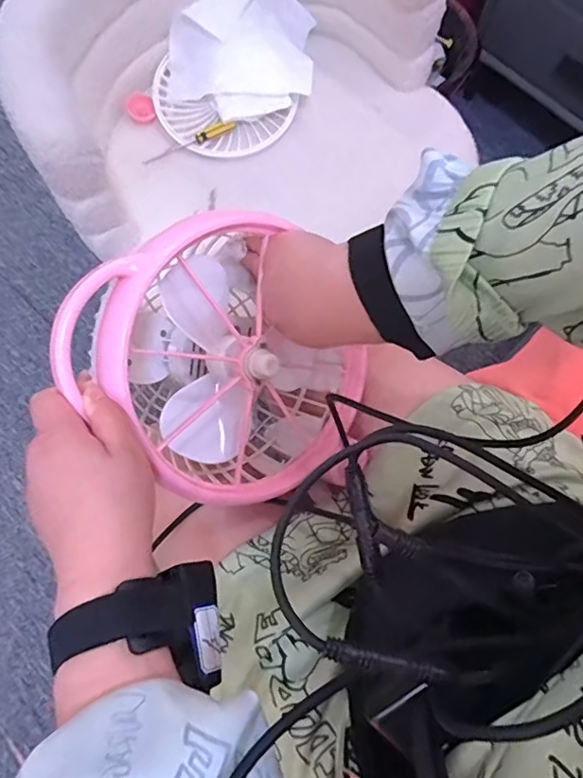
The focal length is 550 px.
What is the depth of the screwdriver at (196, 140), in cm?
69.7
